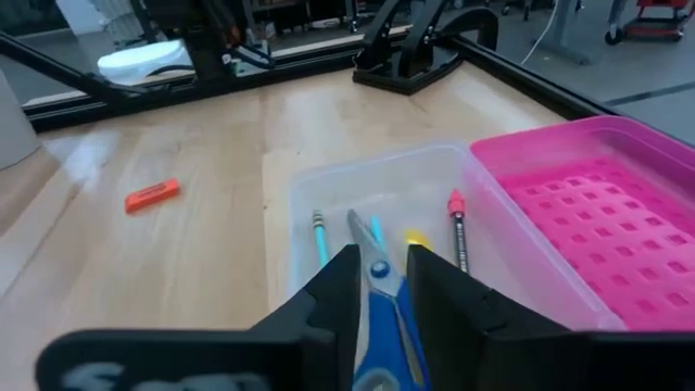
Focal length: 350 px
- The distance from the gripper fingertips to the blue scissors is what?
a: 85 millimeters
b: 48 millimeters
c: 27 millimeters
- a
